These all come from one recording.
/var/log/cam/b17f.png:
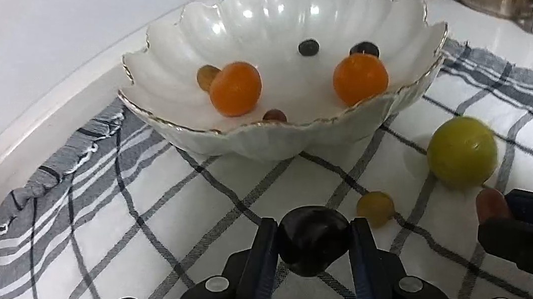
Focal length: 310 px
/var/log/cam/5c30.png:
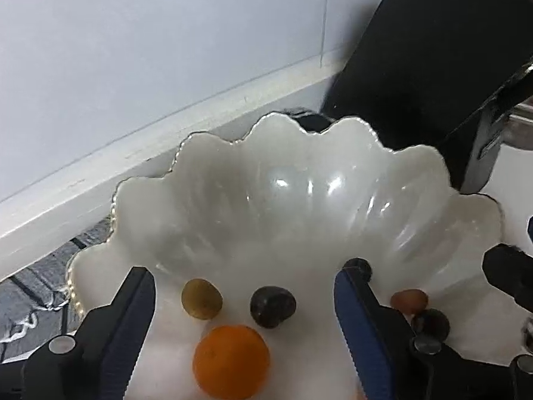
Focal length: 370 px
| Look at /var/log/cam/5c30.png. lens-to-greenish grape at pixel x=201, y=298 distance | 8.9 in. |
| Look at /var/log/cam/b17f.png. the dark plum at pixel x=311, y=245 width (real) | 1.1 in. |
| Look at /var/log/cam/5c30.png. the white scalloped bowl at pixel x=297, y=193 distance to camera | 10.9 in. |
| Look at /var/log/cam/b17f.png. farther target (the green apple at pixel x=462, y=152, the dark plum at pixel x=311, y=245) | The green apple. |
